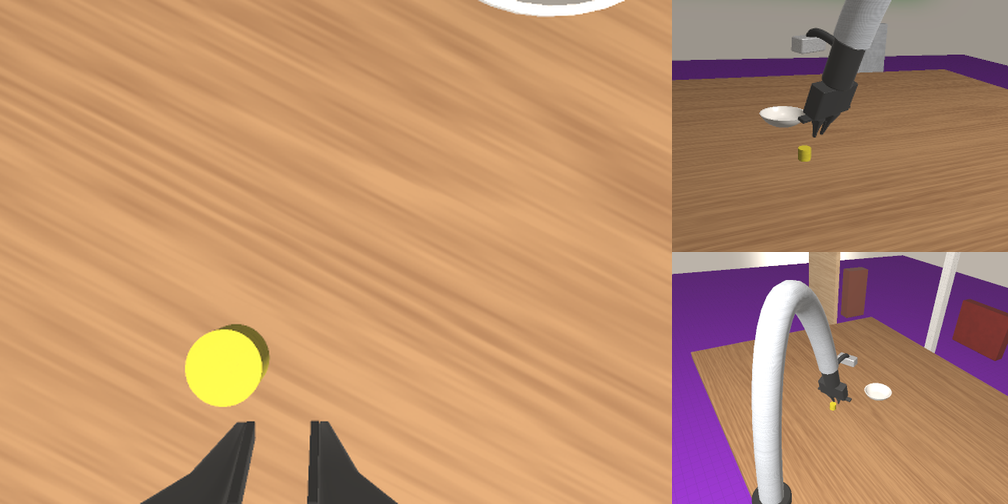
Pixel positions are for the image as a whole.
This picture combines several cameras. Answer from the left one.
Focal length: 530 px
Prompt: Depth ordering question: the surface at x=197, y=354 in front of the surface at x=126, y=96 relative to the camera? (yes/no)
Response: Yes.

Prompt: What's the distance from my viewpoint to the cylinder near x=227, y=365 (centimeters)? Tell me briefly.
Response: About 14.8 centimeters.

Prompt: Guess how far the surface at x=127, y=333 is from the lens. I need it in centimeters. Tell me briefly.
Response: Looks like 16.8 centimeters.

